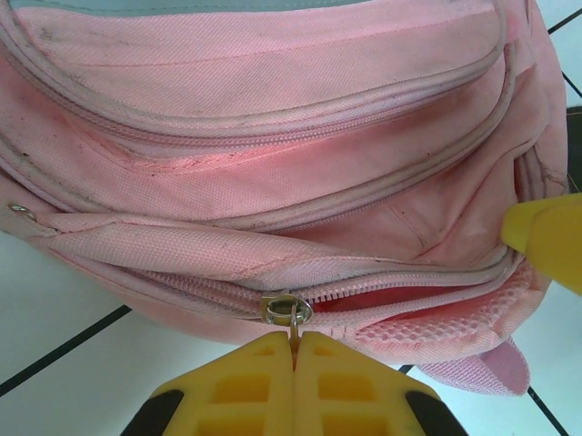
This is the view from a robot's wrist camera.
What distance is the surface at x=193, y=146 from the camera at?
1) 115 millimeters
2) 54 millimeters
1
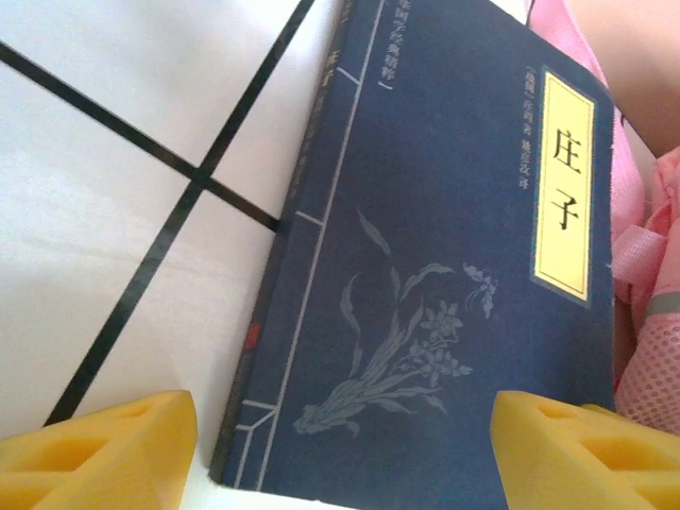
What distance is the surface at x=255, y=88 from the camera at?
1) 194 millimeters
2) 122 millimeters
2
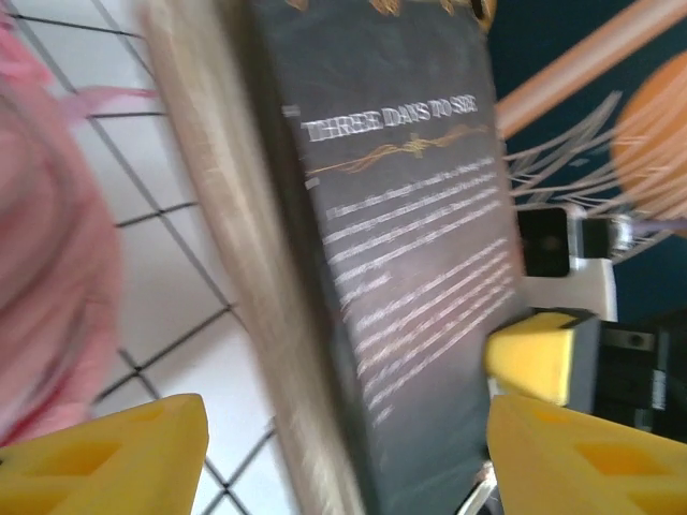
What distance is the surface at x=27, y=385 from the camera at?
1) 595 millimeters
2) 338 millimeters
3) 192 millimeters
4) 109 millimeters
3
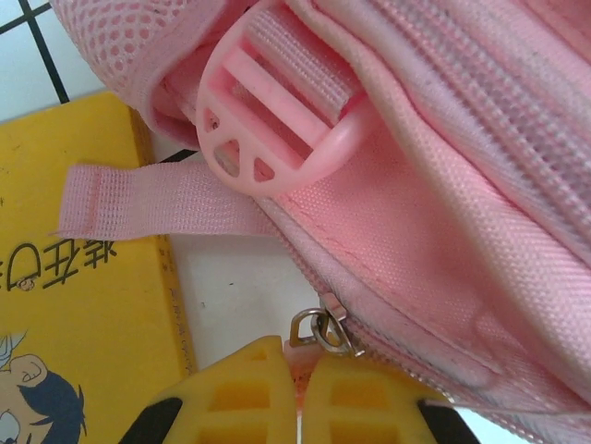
What distance is the surface at x=443, y=327 from the camera at?
1) 90 millimeters
2) 62 millimeters
2
